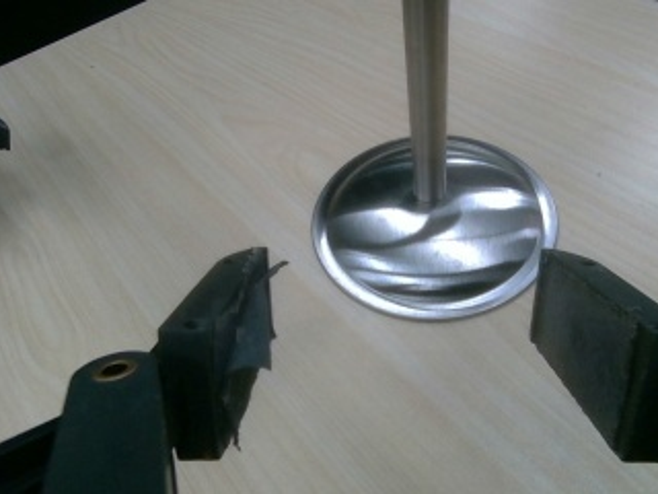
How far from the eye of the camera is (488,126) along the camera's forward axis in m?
0.315

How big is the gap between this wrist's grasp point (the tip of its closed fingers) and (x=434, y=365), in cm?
12.7

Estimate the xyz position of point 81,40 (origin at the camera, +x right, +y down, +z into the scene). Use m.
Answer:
(-0.277, -0.232, 0.519)

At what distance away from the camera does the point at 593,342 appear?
7.7 cm

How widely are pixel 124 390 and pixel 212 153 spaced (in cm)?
31.0

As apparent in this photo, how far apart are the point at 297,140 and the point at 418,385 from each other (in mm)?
207

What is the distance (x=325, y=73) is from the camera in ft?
1.287

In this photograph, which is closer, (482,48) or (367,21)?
(482,48)

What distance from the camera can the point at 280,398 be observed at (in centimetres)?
22.6

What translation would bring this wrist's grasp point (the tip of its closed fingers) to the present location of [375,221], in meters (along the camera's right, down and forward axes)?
(0.012, -0.022, 0.164)

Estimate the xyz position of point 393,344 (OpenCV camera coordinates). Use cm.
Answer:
(3.4, 5.1, 23.2)

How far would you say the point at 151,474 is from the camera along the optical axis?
0.162 ft

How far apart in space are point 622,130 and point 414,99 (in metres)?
0.178

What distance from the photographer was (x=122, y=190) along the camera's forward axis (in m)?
0.347

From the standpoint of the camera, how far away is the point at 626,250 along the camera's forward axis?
9.31 inches

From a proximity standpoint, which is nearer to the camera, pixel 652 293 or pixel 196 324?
pixel 196 324

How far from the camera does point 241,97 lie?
392mm

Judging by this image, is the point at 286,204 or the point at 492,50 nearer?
the point at 286,204

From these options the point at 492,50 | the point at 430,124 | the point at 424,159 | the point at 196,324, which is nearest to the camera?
the point at 196,324

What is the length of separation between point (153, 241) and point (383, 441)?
0.655 feet

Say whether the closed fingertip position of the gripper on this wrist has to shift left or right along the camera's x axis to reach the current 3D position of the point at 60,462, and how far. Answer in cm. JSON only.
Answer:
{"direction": "left", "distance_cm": 4.7}

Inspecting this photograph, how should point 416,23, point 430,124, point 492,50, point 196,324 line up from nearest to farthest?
1. point 196,324
2. point 416,23
3. point 430,124
4. point 492,50

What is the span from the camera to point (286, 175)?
0.323 meters

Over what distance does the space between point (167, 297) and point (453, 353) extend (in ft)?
0.562

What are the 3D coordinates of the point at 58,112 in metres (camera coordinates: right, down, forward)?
(-0.250, -0.125, 0.432)

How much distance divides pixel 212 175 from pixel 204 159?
0.022 metres

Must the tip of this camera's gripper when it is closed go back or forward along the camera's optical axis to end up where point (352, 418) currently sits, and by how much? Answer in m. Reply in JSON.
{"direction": "forward", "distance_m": 0.102}
